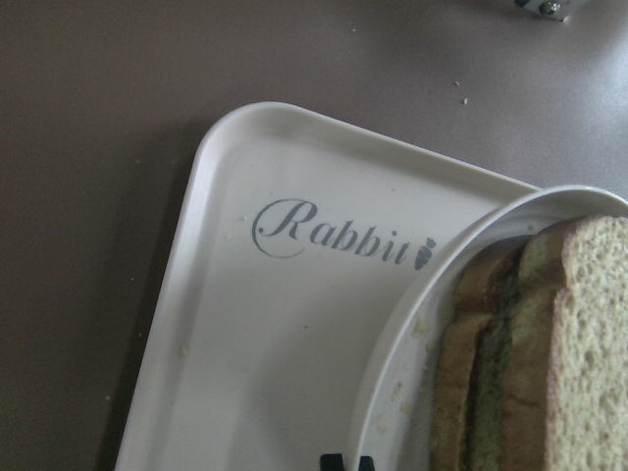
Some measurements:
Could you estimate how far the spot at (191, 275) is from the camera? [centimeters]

18.4

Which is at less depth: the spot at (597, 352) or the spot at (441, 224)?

spot at (597, 352)

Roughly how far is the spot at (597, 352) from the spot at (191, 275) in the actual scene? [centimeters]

15.0

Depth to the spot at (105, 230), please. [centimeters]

17.8

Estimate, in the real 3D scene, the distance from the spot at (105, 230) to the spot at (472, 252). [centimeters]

14.6

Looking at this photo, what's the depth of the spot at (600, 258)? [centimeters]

16.2

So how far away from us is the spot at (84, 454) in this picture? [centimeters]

16.5

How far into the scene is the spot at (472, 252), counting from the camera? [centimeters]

18.5

